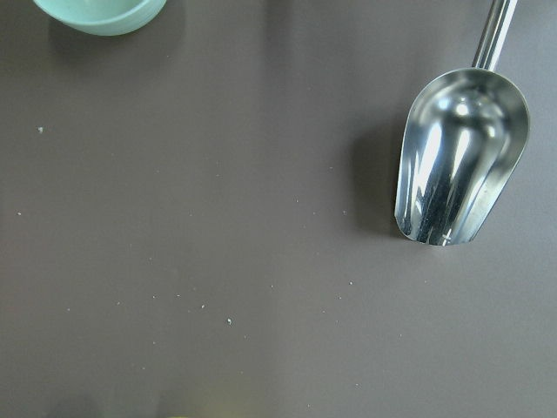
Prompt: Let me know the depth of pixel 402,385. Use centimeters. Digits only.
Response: 34.5

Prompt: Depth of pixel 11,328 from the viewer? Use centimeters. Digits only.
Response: 36.7

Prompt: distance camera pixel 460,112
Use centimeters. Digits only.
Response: 34.0

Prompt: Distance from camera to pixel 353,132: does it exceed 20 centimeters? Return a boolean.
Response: True

